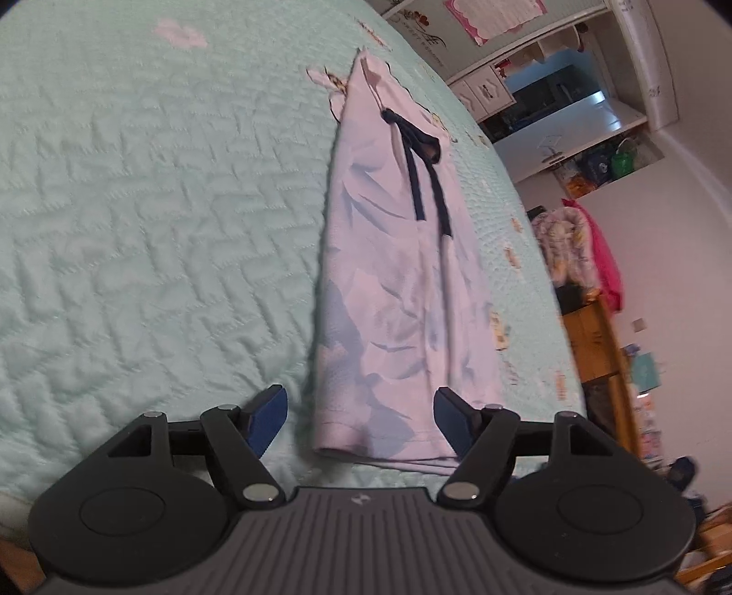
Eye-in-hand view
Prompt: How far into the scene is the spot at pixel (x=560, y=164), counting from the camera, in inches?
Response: Somewhere near 98.7 in.

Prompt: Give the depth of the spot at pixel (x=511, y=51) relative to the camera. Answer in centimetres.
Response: The depth is 171.7 cm.

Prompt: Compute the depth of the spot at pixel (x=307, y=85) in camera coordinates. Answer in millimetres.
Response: I'd say 286 mm.

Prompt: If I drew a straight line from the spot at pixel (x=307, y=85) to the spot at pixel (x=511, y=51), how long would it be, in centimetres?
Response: They're about 243.1 cm apart.

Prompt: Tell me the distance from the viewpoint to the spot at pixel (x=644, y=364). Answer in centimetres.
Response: Roughly 159.1 cm from the viewpoint.

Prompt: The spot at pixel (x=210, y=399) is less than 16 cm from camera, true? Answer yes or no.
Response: yes

